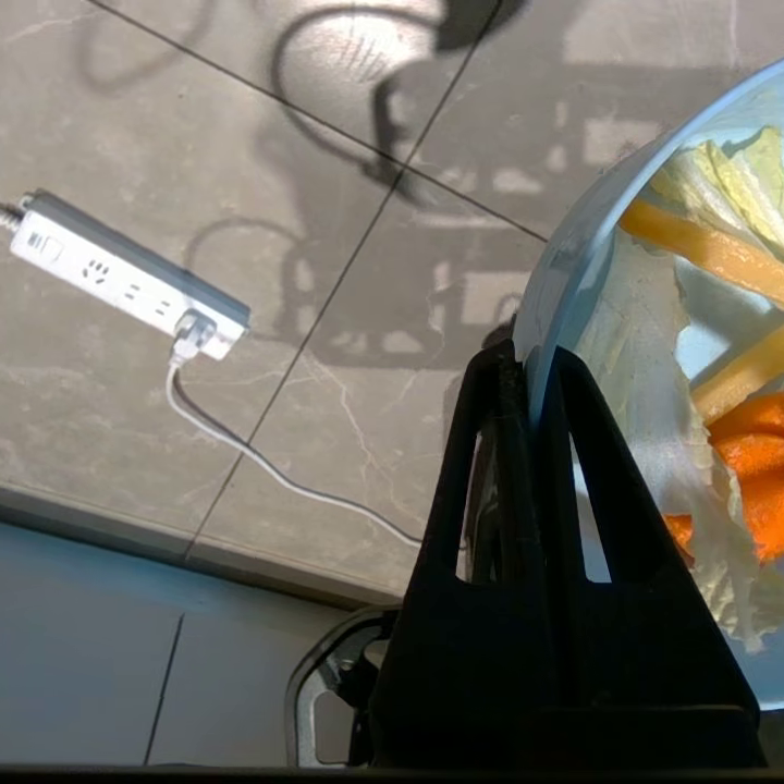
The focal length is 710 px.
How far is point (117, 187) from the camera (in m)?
0.626
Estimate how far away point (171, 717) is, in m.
0.815
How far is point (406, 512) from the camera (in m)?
0.960
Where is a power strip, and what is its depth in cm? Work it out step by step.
Pixel: (64, 241)
Opposite edges: (113, 305), (143, 247)
Size in the image = √((143 − 113)² + (305 − 247)²) = 65 px
Real size ≈ 6.2 cm
Depth = focal length × real size / size in the image = 710 × 6.2 / 65 = 67.7 cm
